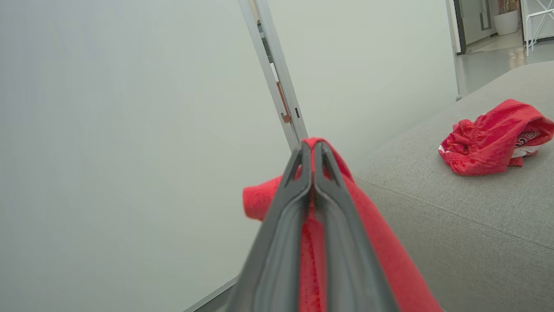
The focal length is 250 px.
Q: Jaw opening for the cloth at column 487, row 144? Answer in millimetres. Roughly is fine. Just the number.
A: 97
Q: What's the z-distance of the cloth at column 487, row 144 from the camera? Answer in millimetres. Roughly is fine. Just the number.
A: 424
